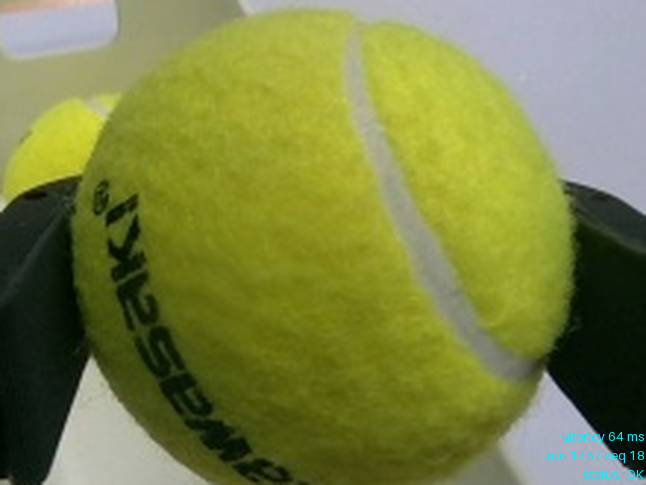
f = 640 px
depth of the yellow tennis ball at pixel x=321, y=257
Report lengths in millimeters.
56
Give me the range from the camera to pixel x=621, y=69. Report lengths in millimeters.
378
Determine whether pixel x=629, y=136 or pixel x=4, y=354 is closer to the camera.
pixel x=4, y=354
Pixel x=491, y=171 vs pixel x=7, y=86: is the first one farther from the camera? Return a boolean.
False
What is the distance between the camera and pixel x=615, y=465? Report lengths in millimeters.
231
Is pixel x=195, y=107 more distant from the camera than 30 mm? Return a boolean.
True
